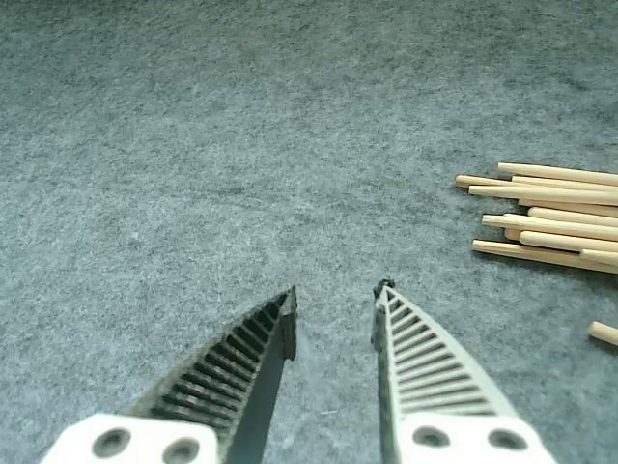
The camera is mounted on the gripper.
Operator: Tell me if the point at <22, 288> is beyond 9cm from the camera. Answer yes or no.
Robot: yes
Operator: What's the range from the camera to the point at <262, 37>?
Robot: 29.0cm
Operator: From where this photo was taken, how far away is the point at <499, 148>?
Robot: 20.9cm
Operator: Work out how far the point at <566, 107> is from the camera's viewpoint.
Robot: 21.4cm
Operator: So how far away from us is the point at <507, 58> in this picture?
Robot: 23.7cm
